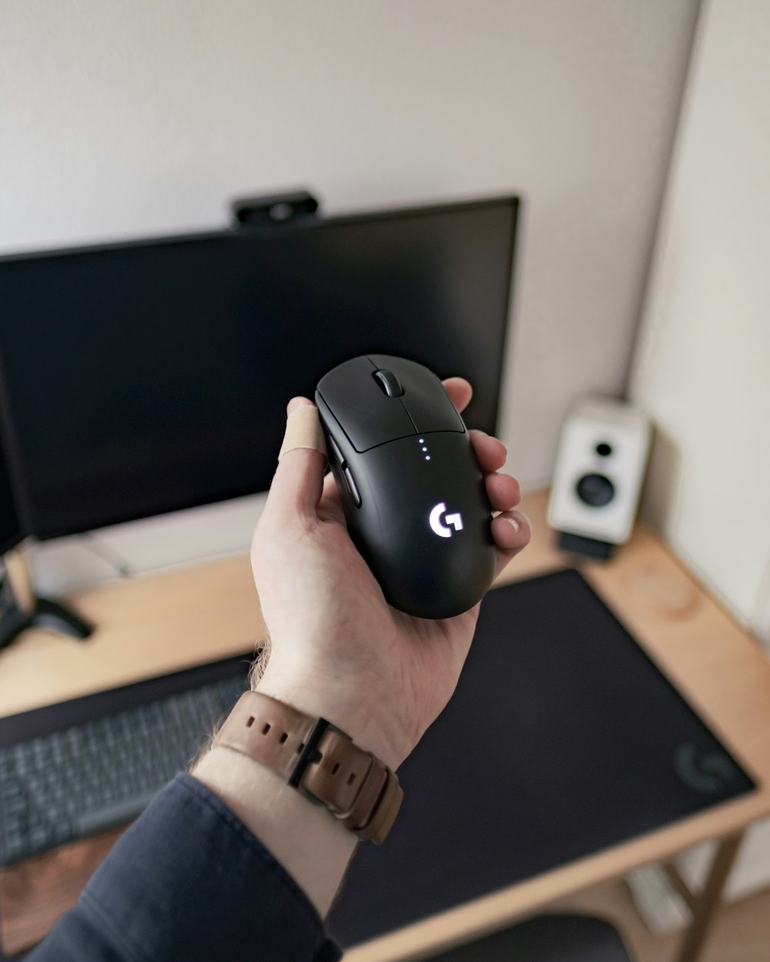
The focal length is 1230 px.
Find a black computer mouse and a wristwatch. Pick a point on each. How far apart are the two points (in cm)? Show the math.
Black computer mouse: at (408, 483), depth: about 53.8 cm
Wristwatch: at (316, 763), depth: about 50.1 cm
Gap across the image: about 12.0 cm
Depth gap = 53.8 - 50.1 = 3.7 cm
Distance = sqrt(gap across the image^2 + depth gap^2) = sqrt(12.0^2 + 3.7^2) = 12.6 cm
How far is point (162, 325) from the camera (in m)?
0.684
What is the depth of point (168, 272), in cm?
67.3
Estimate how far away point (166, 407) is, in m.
0.710
